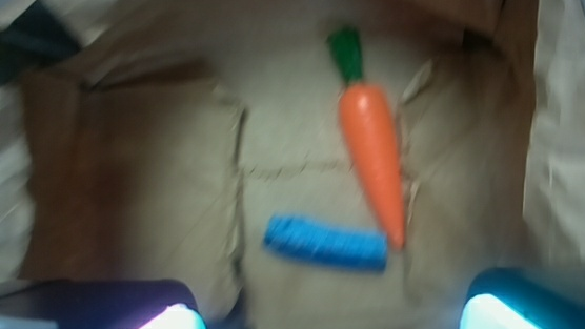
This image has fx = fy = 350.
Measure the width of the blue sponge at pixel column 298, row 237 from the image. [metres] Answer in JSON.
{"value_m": 0.023}
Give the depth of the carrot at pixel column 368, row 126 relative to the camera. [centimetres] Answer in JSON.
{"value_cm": 19.2}
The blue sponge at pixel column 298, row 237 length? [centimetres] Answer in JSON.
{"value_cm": 6.6}
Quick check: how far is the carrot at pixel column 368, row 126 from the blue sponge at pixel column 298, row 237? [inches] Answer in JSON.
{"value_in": 2.8}
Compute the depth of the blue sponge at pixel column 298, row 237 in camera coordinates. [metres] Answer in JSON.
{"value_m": 0.188}
